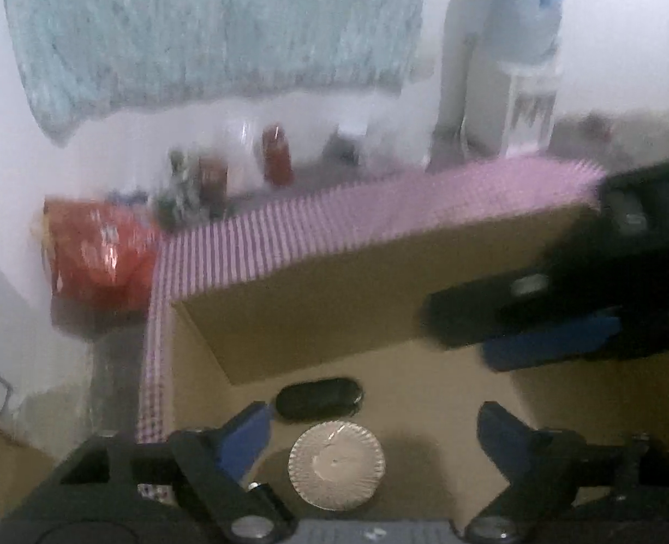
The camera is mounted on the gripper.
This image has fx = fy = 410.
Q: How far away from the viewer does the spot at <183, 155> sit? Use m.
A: 1.36 m.
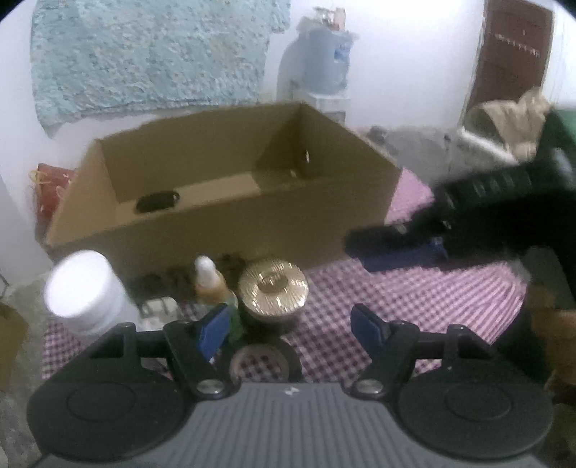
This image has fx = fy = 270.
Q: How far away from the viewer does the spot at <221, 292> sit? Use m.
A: 0.18 m.
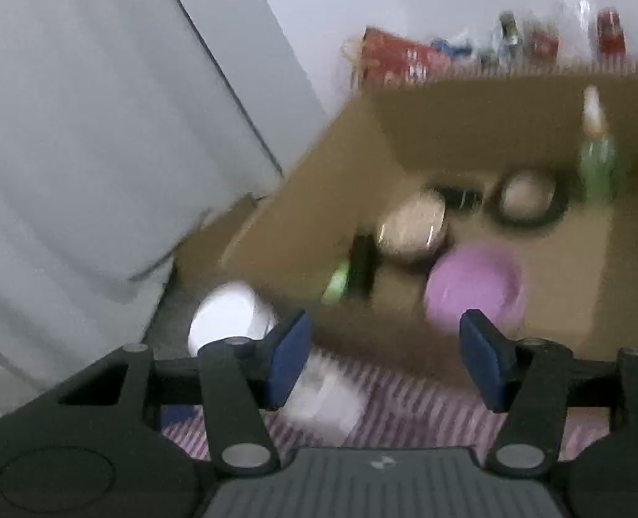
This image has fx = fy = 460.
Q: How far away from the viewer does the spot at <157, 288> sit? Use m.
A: 1.31 m.
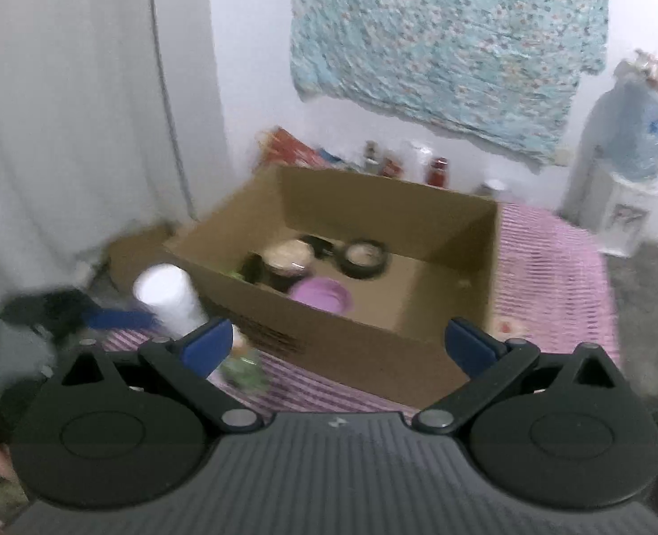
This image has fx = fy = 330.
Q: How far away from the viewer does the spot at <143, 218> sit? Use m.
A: 1.22 m.
